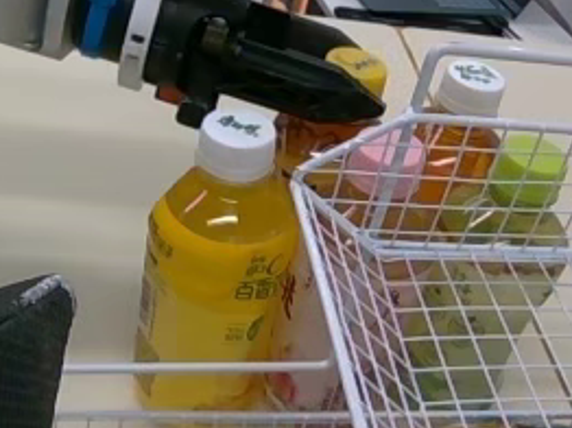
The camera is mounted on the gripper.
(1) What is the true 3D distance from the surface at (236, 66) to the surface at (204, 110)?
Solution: ~2.5 centimeters
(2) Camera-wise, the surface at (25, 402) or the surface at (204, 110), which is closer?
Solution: the surface at (25, 402)
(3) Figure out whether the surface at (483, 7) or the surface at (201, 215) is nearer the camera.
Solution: the surface at (201, 215)
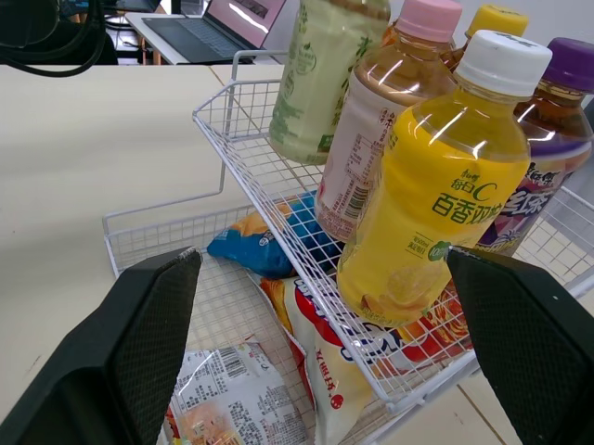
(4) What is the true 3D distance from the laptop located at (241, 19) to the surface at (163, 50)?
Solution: ~25.0 centimeters
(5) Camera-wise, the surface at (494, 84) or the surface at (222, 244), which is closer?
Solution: the surface at (494, 84)
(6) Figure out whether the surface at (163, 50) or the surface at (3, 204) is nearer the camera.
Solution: the surface at (3, 204)
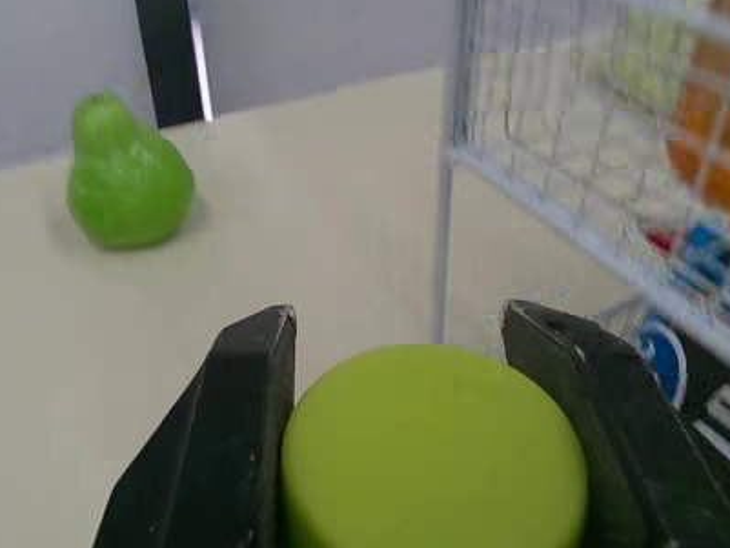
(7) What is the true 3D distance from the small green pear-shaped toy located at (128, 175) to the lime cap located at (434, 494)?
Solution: ~35.9 centimeters
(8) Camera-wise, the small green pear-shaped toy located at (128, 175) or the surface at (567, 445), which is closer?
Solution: the surface at (567, 445)
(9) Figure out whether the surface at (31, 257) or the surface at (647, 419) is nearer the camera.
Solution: the surface at (647, 419)
